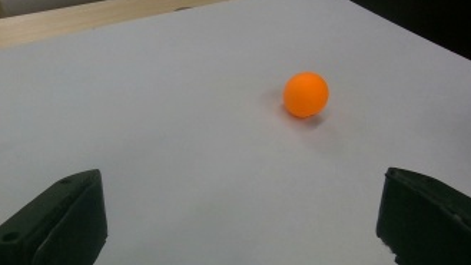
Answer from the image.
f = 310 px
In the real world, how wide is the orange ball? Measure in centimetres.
3.9 centimeters
